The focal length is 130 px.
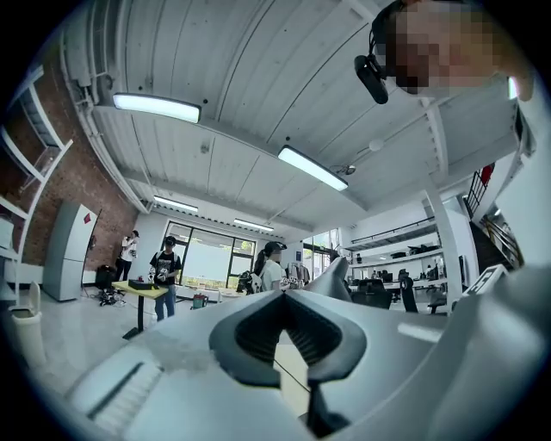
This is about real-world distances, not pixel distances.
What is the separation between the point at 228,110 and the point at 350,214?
3007mm

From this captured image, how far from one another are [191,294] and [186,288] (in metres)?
0.21

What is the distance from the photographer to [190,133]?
131.4 centimetres

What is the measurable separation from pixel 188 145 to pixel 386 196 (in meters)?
3.64

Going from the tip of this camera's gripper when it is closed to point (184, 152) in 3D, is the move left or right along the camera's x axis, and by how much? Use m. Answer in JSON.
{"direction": "left", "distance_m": 1.458}

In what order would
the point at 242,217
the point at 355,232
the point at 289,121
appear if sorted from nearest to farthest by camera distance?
the point at 289,121, the point at 242,217, the point at 355,232

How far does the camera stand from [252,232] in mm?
4565

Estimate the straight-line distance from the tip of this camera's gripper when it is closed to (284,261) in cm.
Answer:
478.6

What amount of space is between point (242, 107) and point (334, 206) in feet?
8.20

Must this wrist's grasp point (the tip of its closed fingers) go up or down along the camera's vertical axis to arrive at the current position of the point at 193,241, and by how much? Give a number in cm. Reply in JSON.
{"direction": "down", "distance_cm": 53.0}

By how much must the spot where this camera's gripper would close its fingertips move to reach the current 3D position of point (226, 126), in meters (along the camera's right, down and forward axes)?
(-0.614, -1.200, 1.141)

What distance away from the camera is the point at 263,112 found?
1133 mm

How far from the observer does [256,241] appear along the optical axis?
4.69m

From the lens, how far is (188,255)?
3.61 m

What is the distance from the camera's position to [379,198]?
2291mm

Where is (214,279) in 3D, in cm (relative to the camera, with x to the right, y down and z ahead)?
(-208.0, 181.8, 379.7)

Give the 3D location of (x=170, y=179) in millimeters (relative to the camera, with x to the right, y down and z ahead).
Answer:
(-2248, -927, 2177)

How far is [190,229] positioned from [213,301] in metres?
2.40

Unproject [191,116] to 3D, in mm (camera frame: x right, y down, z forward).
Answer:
(-797, -984, 853)

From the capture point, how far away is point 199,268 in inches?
144.01

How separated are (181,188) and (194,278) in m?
2.78

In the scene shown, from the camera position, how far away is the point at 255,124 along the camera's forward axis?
4.156ft

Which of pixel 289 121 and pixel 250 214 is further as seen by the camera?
pixel 250 214

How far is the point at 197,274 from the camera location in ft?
11.71

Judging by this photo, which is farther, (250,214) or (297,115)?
(250,214)

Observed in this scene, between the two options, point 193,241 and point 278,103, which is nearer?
point 278,103

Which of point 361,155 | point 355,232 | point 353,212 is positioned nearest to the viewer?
point 361,155
